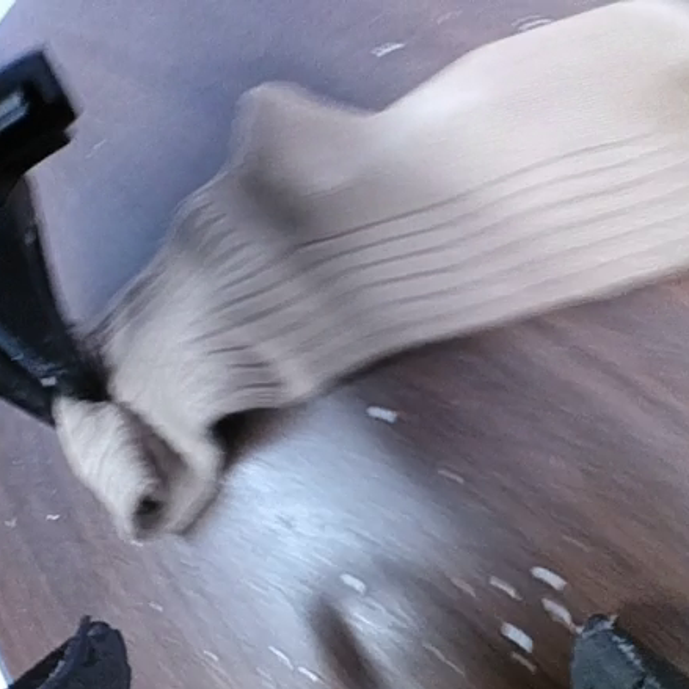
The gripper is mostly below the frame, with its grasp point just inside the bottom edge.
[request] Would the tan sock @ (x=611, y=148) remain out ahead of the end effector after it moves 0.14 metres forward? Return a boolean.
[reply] false
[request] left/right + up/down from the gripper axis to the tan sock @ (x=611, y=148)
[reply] right 6.6 centimetres, up 9.3 centimetres
